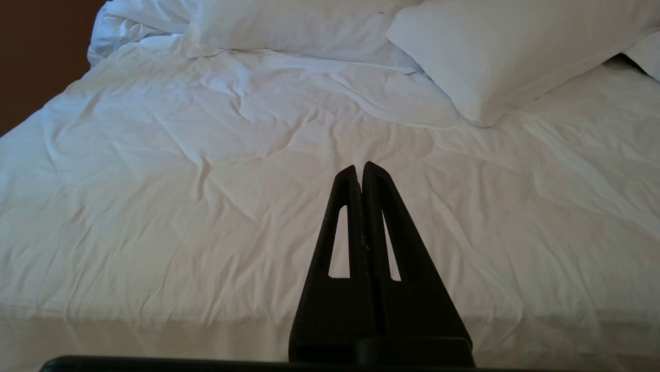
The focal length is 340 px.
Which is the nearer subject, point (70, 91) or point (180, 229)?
point (180, 229)

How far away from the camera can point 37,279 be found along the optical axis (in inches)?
19.48

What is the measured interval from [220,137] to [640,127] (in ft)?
2.971

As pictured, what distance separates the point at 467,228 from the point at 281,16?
0.820 m

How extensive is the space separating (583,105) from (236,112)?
0.823m

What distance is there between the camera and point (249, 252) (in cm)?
50.4

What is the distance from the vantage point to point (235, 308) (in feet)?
1.519

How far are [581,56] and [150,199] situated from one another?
1.025 meters

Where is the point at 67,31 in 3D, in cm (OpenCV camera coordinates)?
(-152.8, -90.9, 191.0)

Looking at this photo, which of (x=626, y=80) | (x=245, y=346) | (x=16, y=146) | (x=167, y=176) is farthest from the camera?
(x=626, y=80)

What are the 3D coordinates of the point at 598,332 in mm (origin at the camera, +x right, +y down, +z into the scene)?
(351, 189, 435)

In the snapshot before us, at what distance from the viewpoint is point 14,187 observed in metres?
0.620

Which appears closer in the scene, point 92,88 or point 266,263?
point 266,263

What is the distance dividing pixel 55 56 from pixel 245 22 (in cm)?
152.5

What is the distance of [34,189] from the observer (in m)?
0.614

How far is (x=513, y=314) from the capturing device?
443 mm

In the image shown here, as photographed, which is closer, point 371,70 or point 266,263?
point 266,263

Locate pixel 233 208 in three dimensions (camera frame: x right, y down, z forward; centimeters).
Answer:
(-16.6, 3.4, 56.8)

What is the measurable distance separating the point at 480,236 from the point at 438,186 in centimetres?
11.8

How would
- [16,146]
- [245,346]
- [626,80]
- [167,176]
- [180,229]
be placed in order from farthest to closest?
[626,80]
[16,146]
[167,176]
[180,229]
[245,346]

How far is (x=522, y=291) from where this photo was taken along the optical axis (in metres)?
0.456

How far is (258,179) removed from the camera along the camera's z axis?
0.623m

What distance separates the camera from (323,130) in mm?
737
